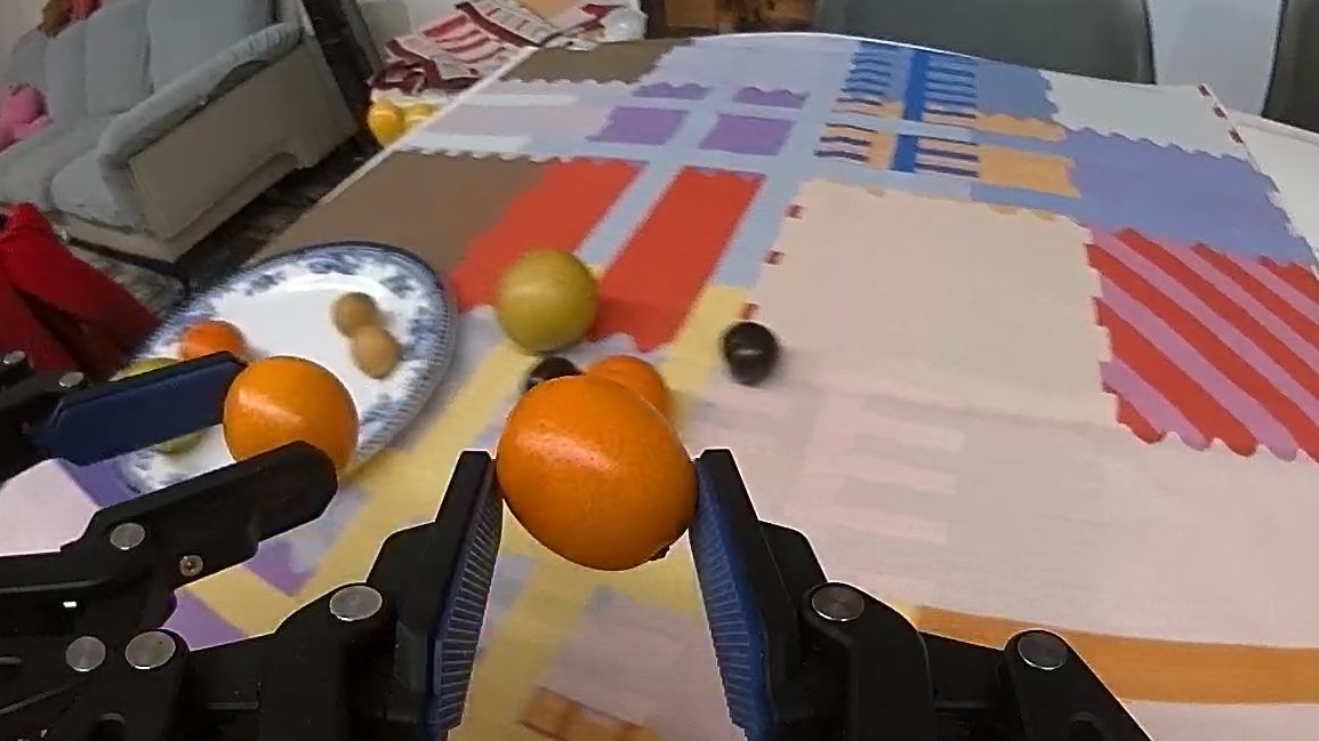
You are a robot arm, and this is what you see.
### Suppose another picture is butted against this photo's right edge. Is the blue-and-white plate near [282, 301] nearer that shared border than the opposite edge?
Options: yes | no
no

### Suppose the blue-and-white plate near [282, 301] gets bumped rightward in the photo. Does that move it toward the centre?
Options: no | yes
yes

